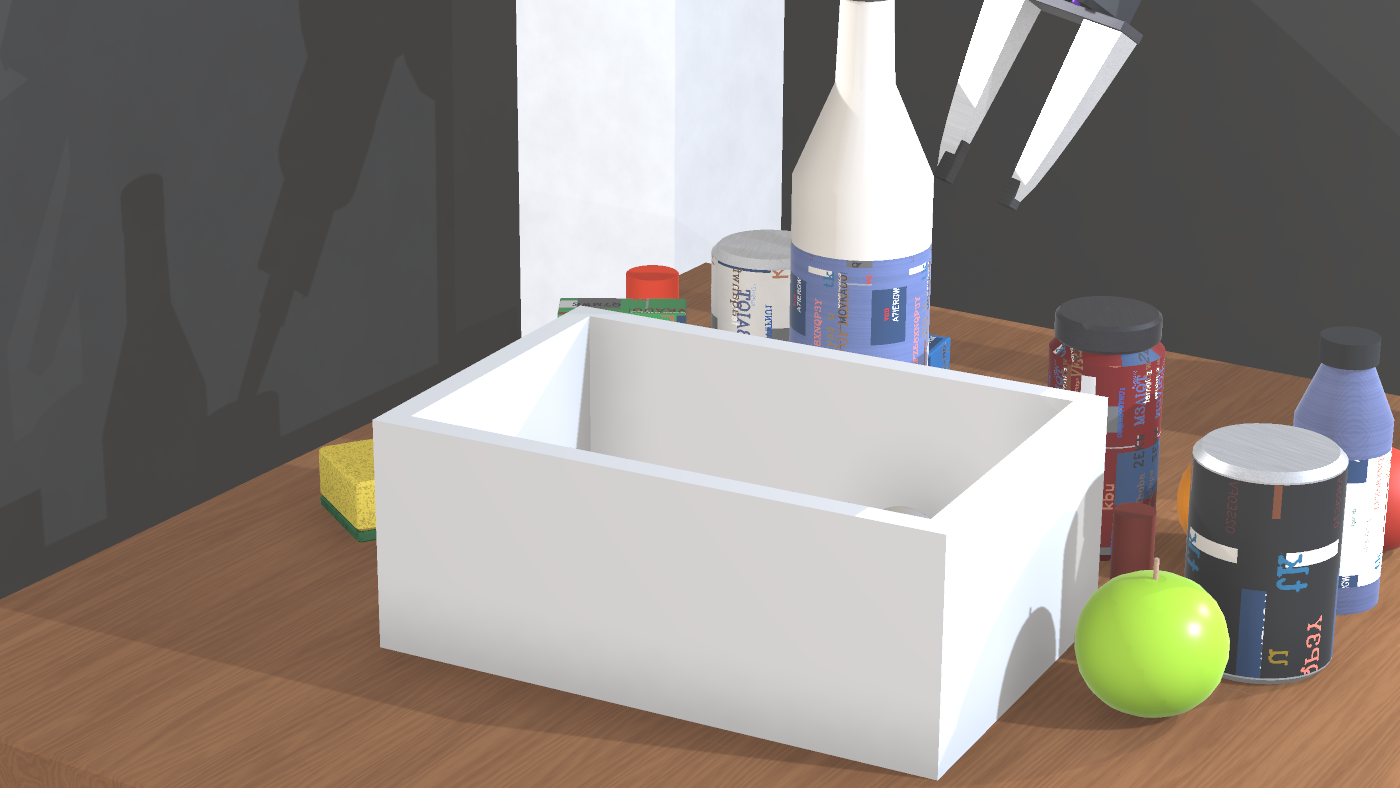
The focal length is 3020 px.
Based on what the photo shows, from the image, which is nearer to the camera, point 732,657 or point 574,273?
point 732,657

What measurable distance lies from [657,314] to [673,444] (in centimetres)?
12.7

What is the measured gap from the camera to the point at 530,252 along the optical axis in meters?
3.425

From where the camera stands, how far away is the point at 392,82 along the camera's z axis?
2.022m

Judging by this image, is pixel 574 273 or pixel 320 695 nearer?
pixel 320 695

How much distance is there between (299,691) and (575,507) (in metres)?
0.164

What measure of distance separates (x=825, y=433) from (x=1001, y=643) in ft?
0.627

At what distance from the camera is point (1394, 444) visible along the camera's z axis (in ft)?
5.790

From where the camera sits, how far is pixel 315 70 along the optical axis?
194.9 cm

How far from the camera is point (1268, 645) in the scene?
1.446 metres

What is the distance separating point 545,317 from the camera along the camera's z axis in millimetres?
3441

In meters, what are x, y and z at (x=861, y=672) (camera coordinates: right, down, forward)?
(0.073, 0.126, 1.363)

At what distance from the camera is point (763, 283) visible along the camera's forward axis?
1.691 meters

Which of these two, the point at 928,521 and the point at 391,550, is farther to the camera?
the point at 391,550

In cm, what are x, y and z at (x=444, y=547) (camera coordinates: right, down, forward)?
(-12.3, 7.4, 145.4)

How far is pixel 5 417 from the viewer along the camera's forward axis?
176.3cm

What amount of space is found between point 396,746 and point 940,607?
26.2 cm

